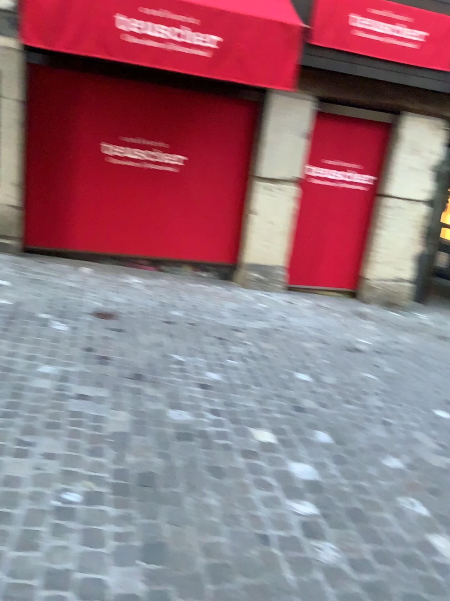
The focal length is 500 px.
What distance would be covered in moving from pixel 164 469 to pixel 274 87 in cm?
361

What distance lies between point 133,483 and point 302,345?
249 cm

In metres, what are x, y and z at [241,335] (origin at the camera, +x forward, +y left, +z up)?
(4.22, -0.15, -0.35)

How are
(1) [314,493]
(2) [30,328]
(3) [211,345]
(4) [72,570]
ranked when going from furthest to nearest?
1. (3) [211,345]
2. (2) [30,328]
3. (1) [314,493]
4. (4) [72,570]

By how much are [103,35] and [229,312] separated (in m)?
2.64

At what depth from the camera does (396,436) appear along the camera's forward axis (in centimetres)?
295

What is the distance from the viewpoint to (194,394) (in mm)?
2975

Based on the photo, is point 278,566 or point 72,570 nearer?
point 72,570

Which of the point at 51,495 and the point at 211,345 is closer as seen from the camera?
the point at 51,495

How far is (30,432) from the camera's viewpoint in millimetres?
2244

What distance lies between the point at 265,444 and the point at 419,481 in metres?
0.79

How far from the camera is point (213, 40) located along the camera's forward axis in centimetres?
427

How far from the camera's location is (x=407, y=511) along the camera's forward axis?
87.0 inches

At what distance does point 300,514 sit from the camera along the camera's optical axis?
2.05 m

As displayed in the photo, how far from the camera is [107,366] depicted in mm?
3129

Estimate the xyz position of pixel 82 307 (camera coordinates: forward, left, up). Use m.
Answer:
(4.11, 1.17, -0.11)

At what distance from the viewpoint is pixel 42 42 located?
4.05 m

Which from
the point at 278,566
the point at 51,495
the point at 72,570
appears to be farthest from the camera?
the point at 51,495

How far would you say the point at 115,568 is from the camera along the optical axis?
1.58 m

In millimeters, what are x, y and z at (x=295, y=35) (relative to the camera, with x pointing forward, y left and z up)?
(4453, -637, 2313)

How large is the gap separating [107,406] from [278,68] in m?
3.39

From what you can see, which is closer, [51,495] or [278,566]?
[278,566]

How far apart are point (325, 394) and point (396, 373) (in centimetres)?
100
